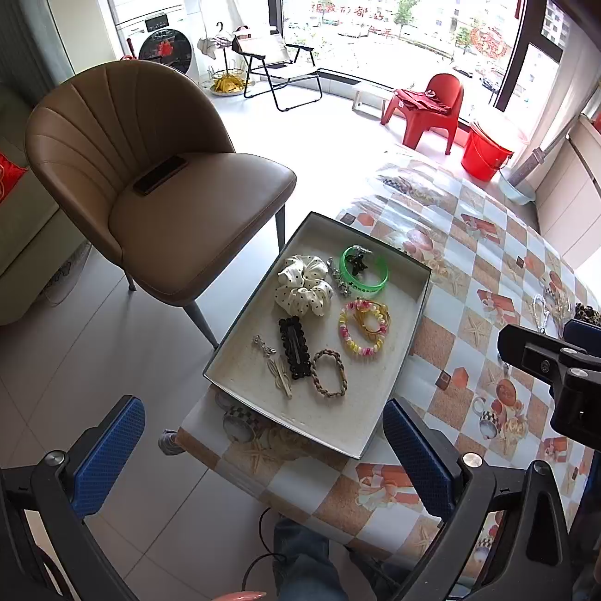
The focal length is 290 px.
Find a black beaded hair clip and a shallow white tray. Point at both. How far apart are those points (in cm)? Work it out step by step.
Black beaded hair clip: at (293, 339), depth ~ 36.2 cm
Shallow white tray: at (345, 422), depth ~ 32.7 cm
Offset in the image plane ~ 12.1 cm
Depth offset = 36.2 - 32.7 = 3.5 cm
Total distance = sqrt(offset in the image plane**2 + depth offset**2) = sqrt(12.1**2 + 3.5**2) = 12.6 cm
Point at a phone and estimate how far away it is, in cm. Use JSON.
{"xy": [165, 169], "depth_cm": 71.6}
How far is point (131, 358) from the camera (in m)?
0.974
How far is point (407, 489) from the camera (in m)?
0.284
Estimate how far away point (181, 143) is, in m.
0.726
